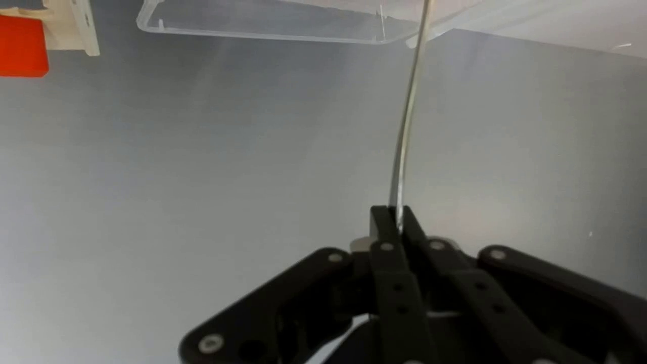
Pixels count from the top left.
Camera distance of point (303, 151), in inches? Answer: 23.7 in
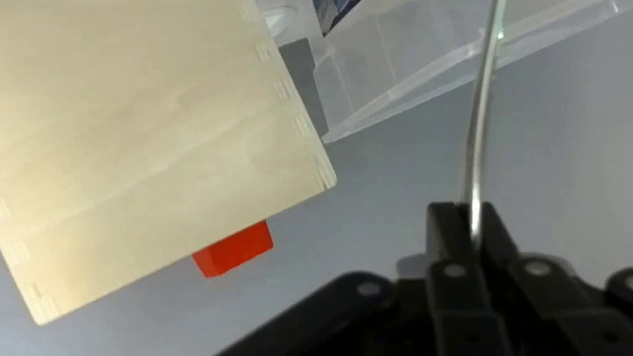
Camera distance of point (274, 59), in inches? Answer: 11.1 in
